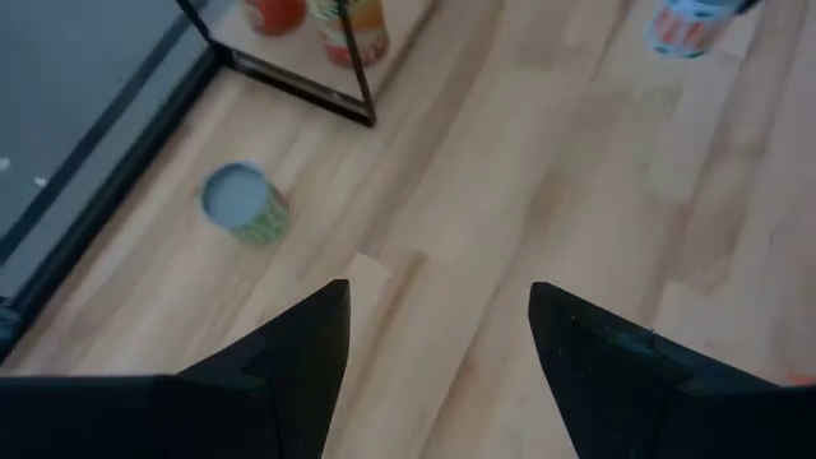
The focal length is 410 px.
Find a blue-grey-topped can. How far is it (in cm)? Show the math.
Position in the image: (245, 208)
Opposite edges: (215, 170), (272, 242)
Size in pixels = sqrt((272 - 215)^2 + (242 - 170)^2) = 92 px
True size: about 8.5 cm
Distance = focal length * true size / size in pixels = 410 * 8.5 / 92 = 37.9 cm
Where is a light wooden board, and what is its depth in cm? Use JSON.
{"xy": [588, 165], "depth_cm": 41.9}
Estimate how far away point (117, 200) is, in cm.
43.4
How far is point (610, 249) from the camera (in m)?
0.392
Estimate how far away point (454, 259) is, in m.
0.399
